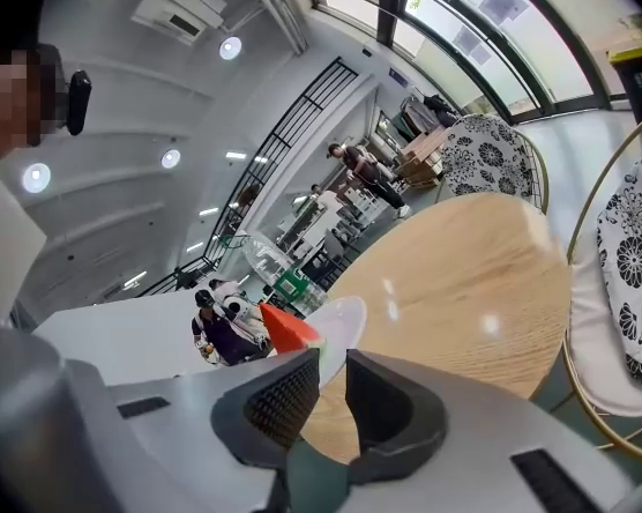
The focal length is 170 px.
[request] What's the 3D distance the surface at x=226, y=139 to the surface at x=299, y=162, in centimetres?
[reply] 205.4 centimetres.
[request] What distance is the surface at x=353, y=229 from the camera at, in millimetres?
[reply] 4141 millimetres.
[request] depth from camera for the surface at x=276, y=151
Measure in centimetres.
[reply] 404.3 centimetres.
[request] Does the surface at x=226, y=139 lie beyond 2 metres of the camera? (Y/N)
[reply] Y.
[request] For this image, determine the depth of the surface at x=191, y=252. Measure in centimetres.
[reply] 552.2 centimetres.
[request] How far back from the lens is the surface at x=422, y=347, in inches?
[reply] 6.3 inches.
